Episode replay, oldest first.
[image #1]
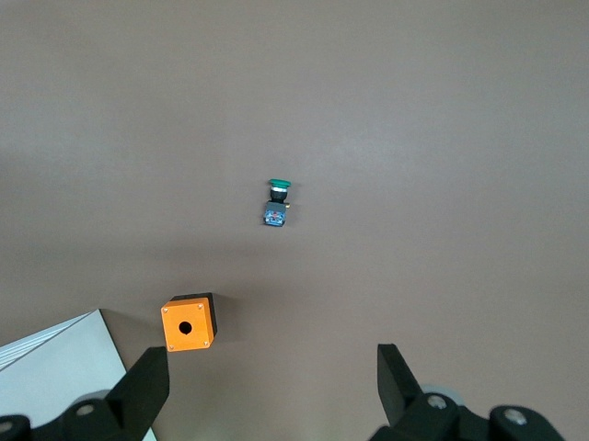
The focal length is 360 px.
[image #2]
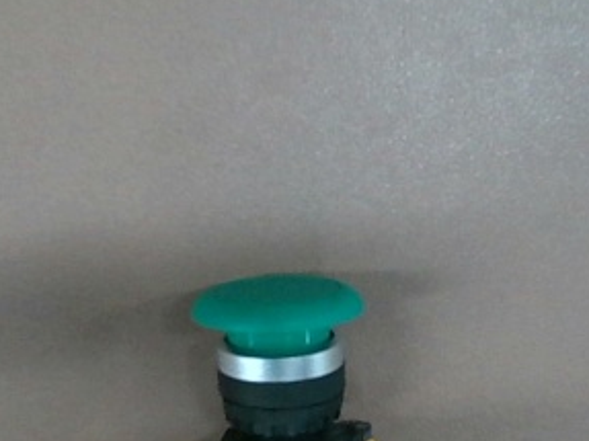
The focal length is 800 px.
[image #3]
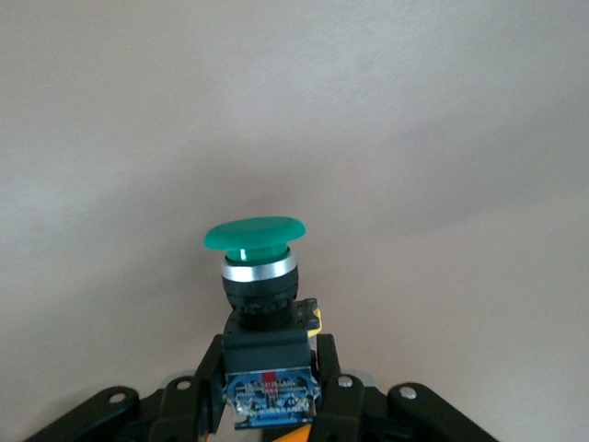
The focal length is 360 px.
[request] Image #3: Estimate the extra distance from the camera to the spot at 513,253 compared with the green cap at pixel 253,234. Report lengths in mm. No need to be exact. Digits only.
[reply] 165
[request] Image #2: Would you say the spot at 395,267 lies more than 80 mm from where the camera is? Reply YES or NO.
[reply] YES
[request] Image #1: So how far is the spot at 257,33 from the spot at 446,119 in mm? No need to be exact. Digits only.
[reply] 353
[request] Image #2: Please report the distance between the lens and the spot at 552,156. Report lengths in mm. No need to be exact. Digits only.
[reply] 193
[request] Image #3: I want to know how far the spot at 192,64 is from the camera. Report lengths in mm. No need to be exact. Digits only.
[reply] 249
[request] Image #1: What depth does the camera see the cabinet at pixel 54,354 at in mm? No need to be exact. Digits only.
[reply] 504
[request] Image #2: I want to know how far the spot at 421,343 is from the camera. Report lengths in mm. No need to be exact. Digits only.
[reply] 196
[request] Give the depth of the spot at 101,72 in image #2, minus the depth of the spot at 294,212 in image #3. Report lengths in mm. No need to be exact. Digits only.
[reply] -87
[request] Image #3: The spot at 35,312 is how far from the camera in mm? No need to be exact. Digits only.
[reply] 300
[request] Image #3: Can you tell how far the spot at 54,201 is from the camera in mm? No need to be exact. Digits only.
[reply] 274
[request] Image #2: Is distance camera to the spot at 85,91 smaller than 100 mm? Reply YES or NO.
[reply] NO
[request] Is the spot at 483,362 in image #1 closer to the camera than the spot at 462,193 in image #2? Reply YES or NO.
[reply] NO
